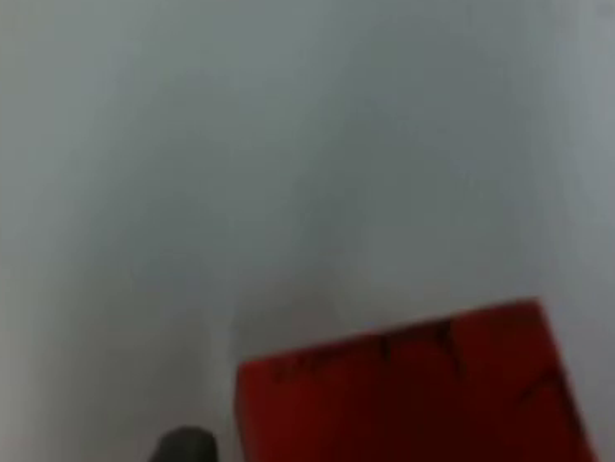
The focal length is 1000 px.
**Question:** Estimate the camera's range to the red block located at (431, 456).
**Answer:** Roughly 0.147 m.

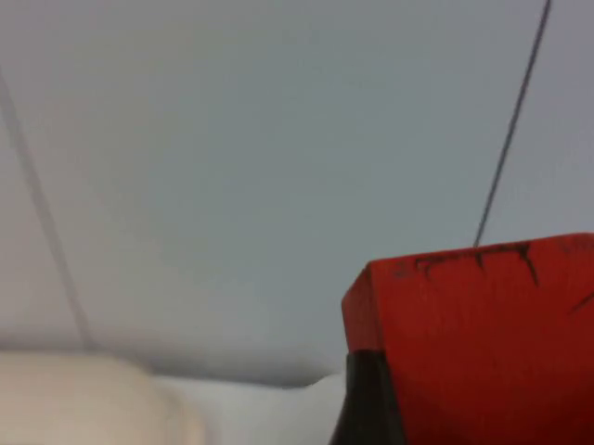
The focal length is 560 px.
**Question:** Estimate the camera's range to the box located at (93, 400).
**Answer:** Roughly 0.527 m.

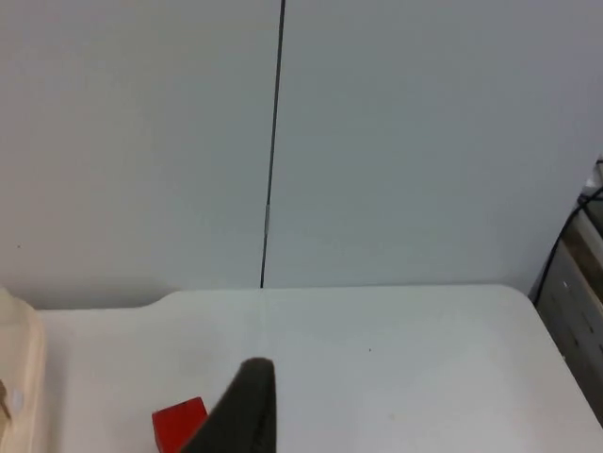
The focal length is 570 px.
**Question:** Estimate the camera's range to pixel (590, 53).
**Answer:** Roughly 0.586 m.

